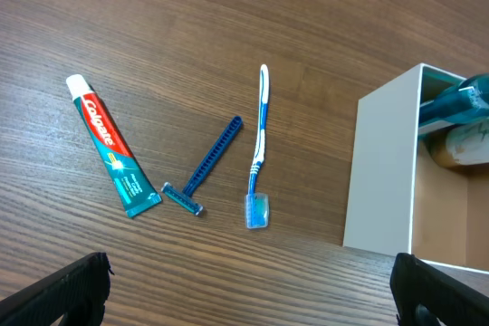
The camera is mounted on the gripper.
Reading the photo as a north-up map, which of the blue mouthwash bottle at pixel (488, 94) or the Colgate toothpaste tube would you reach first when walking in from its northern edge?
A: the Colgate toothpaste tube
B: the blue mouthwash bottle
B

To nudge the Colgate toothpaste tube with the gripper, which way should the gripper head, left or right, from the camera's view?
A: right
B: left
B

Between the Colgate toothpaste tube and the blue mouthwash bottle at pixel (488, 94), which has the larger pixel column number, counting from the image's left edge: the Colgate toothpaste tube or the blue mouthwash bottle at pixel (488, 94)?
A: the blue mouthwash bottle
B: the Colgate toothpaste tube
A

